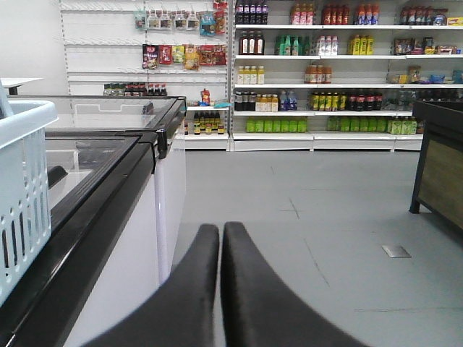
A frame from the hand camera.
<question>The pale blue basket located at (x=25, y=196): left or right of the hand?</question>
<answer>Left, as far as I can tell.</answer>
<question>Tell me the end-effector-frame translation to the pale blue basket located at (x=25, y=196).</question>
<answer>It's 17.4 cm left, 8.0 cm down and 19.2 cm forward in the gripper's frame.</answer>
